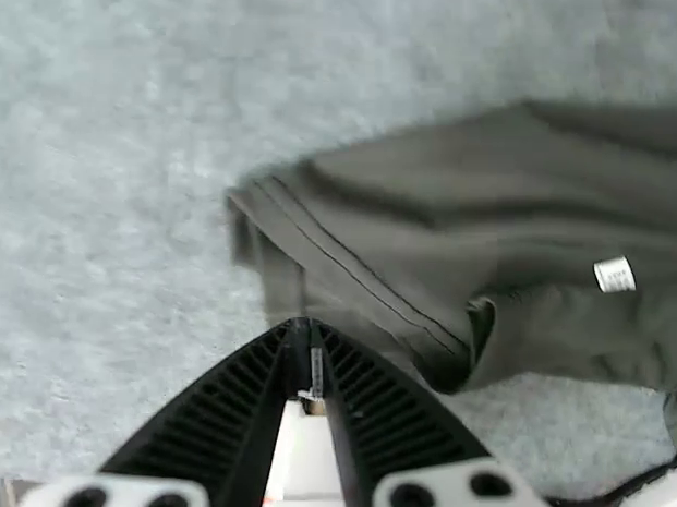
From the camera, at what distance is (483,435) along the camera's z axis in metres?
0.27

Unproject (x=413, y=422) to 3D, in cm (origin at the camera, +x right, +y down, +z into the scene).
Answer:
(1.4, 3.1, 9.2)

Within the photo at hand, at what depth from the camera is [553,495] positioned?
0.934 ft

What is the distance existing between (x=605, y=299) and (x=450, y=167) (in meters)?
0.09

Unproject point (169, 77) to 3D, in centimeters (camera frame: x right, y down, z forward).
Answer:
(-6.5, -6.7, 18.9)

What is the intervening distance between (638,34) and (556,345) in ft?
0.41

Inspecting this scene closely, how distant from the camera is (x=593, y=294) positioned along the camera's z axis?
213mm

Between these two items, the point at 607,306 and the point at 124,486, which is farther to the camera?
the point at 607,306

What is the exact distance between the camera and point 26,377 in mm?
246

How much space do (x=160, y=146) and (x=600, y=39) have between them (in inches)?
6.83

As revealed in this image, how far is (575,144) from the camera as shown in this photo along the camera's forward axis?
200 millimetres

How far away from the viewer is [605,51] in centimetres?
18.8

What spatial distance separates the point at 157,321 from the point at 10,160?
9.2cm

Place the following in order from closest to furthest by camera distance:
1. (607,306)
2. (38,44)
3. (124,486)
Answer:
1. (124,486)
2. (38,44)
3. (607,306)

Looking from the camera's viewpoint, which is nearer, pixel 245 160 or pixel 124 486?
pixel 124 486

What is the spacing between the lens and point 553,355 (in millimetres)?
219

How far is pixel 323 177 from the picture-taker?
20.5 cm

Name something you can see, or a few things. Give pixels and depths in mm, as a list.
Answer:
- grey fuzzy tabletop (101, 137): 199 mm
- dark olive cotton shirt (482, 203): 204 mm
- small white sewn-in label (613, 274): 214 mm
